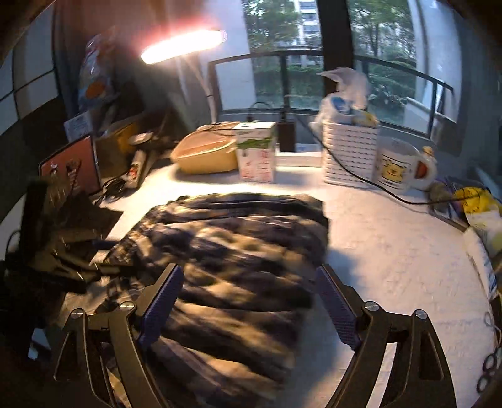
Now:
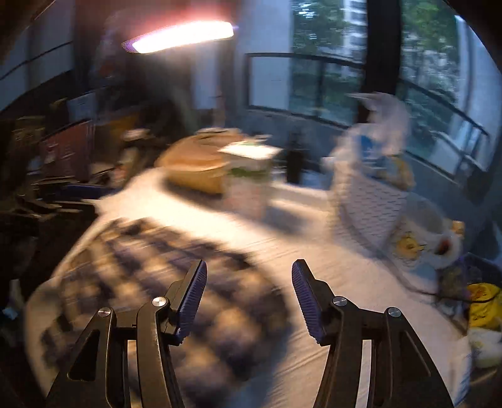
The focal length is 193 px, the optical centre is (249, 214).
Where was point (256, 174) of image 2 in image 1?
[263, 142]
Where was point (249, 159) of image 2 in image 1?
[255, 130]
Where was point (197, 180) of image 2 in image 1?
[211, 161]
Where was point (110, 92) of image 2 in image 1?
[104, 109]
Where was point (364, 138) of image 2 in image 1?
[336, 98]
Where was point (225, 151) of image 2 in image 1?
[234, 128]
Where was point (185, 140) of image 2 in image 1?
[190, 135]
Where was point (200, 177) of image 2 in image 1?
[214, 157]
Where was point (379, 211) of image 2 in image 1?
[361, 148]
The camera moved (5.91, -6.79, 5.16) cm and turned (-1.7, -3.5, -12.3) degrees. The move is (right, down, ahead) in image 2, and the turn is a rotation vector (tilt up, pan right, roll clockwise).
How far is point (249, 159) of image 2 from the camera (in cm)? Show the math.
Match in image 1: (255, 130)
Lens distortion: too large to triangulate
Depth ≈ 23.7 cm
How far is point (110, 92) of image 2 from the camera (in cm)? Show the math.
Match in image 1: (104, 109)
Lens distortion: too large to triangulate
Depth ≈ 34.8 cm
